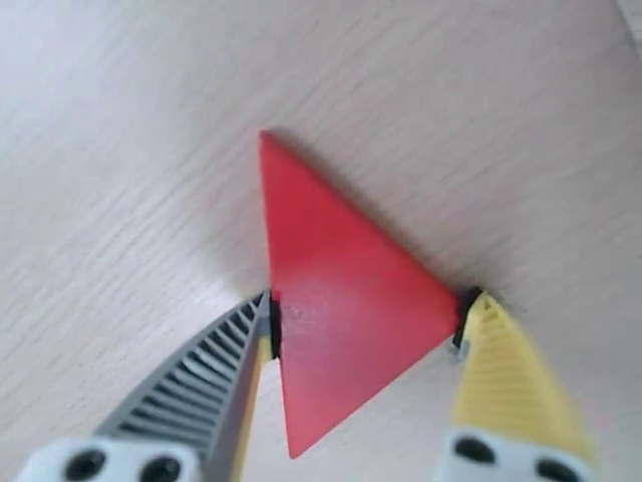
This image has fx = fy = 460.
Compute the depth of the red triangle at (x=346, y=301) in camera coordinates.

Roughly 11.7 cm

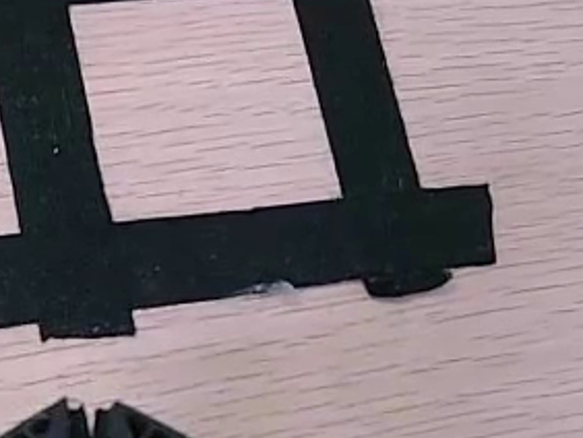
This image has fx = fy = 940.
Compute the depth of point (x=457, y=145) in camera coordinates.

Roughly 21.8 cm

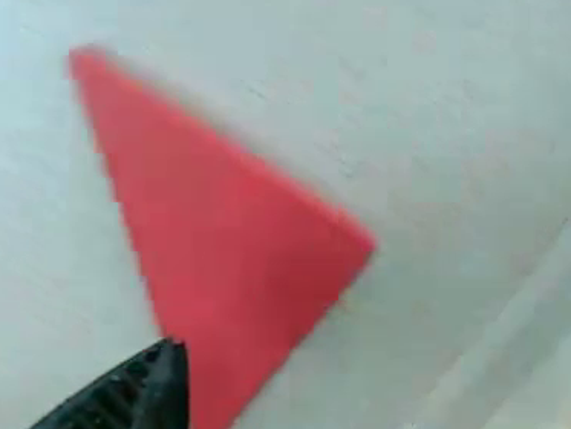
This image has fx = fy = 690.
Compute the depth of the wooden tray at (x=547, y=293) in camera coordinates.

Roughly 15.7 cm

